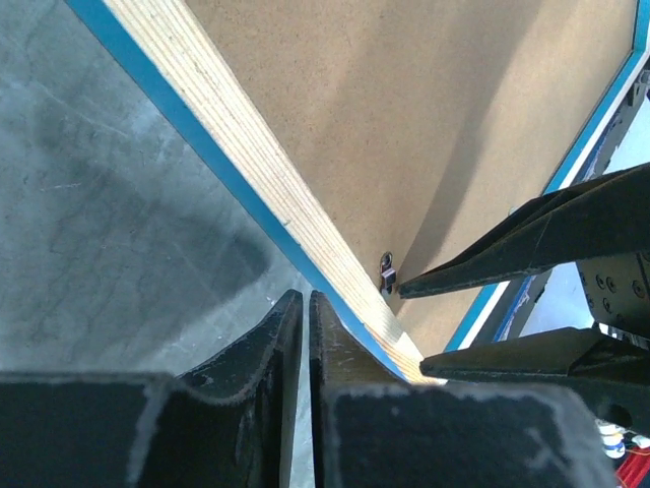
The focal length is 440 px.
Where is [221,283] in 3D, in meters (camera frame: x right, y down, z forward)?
(-0.035, 0.013, 0.147)

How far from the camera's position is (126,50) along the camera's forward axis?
9.5 centimetres

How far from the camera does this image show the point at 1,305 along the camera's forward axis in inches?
4.02

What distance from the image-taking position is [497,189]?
0.251 m

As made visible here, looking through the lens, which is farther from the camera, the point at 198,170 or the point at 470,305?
the point at 470,305

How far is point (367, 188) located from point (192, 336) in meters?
0.082

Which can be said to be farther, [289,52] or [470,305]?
[470,305]

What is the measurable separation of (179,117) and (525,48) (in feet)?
0.619

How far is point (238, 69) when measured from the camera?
113 millimetres

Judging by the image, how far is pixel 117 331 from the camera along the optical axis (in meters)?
0.126

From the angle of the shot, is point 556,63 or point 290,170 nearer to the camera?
point 290,170

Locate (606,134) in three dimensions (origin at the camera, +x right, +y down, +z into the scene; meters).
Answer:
(0.263, -0.102, 0.407)

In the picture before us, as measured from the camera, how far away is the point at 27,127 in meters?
0.094

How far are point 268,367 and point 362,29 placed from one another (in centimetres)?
11.0

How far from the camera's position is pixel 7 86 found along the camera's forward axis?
9.0 centimetres

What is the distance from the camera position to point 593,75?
30.4cm

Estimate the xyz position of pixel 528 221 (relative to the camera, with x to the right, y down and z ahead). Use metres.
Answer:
(0.081, -0.009, 0.174)

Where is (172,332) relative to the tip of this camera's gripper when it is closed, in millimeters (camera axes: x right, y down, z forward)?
(-42, 10, -10)

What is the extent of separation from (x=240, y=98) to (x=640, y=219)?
10.8cm

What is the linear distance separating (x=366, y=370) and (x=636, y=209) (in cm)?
8.8

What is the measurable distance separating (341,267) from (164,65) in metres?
0.091

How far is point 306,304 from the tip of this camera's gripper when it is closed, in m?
0.032

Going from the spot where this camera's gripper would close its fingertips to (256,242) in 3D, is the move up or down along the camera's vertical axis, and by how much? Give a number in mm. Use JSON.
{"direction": "up", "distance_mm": 19}

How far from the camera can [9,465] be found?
0.098 feet

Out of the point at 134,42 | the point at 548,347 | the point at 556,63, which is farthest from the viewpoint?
the point at 556,63

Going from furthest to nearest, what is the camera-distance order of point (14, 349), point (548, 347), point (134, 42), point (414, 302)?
point (414, 302), point (548, 347), point (14, 349), point (134, 42)

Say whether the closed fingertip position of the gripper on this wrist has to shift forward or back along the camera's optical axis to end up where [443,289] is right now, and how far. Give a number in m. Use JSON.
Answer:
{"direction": "forward", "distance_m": 0.027}
